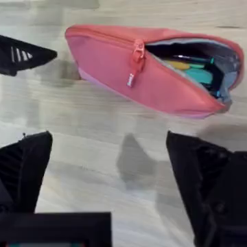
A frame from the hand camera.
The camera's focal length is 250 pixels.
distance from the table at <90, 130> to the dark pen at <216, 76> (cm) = 19.5
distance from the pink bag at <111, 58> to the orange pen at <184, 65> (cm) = 9.3
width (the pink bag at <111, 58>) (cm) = 9.8
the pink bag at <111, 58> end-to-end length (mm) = 223
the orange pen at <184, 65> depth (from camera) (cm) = 31.7
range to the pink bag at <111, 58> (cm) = 31.2
